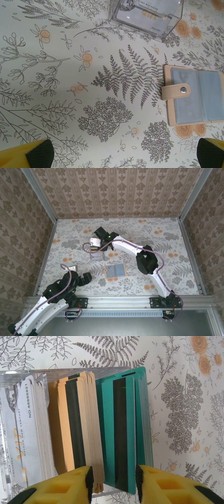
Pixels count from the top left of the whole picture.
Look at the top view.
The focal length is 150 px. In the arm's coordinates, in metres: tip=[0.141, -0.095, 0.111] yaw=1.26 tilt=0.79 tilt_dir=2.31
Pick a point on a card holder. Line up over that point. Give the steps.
Card holder: at (197, 97)
Spot straight below the gripper: (87, 135)
Offset right in the picture ≈ 0.193 m
Offset up in the picture ≈ 0.059 m
Picture right, in the arm's axes = (cos(yaw), sin(yaw)) = (cos(1.26), sin(1.26)) = (0.306, 0.952)
Picture up, in the arm's axes = (-sin(yaw), cos(yaw)) = (-0.952, 0.306)
Move = offset right · picture right + offset up · picture up = 0.193 · (0.306, 0.952) + 0.059 · (-0.952, 0.306) = (0.003, 0.202) m
Target = tip + move = (0.141, -0.095) + (0.003, 0.202) = (0.144, 0.107) m
Distance to move = √(0.003² + 0.202²) = 0.202 m
Lined up to begin with (within 0.02 m)? 0.202 ≥ 0.02, so no
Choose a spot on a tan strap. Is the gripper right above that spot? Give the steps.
Tan strap: at (174, 91)
Spot straight below the gripper: (87, 135)
Offset right in the picture ≈ 0.126 m
Offset up in the picture ≈ 0.062 m
Picture right, in the arm's axes = (cos(yaw), sin(yaw)) = (cos(1.26), sin(1.26)) = (0.306, 0.952)
Picture up, in the arm's axes = (-sin(yaw), cos(yaw)) = (-0.952, 0.306)
Move = offset right · picture right + offset up · picture up = 0.126 · (0.306, 0.952) + 0.062 · (-0.952, 0.306) = (-0.020, 0.139) m
Target = tip + move = (0.141, -0.095) + (-0.020, 0.139) = (0.121, 0.044) m
Distance to move = √((-0.020)² + 0.139²) = 0.140 m
Lined up (within 0.02 m)? 0.140 ≥ 0.02, so no
